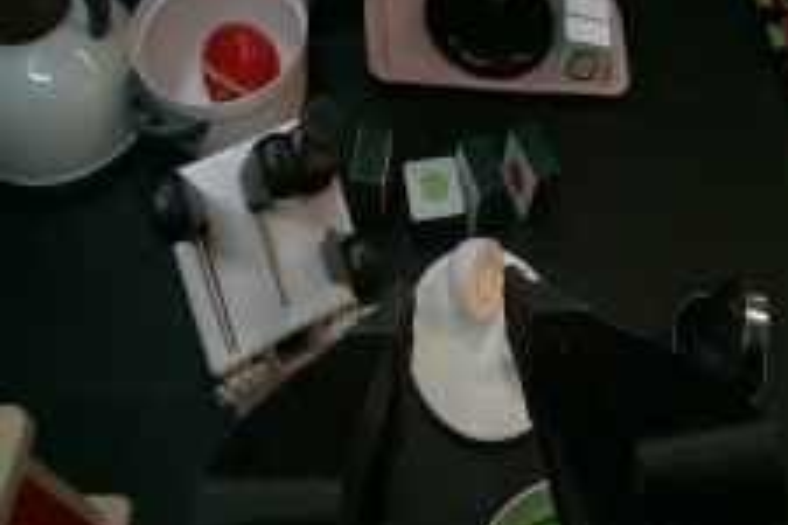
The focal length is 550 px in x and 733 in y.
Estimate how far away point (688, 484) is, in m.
0.071
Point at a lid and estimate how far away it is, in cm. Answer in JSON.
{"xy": [488, 15], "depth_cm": 47.7}
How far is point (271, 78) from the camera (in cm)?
40.0
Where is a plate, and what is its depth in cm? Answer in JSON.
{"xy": [474, 365], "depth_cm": 34.0}
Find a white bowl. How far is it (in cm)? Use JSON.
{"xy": [169, 29], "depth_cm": 40.9}
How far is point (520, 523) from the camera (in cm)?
28.4
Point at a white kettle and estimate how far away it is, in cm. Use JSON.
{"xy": [43, 50], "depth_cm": 35.1}
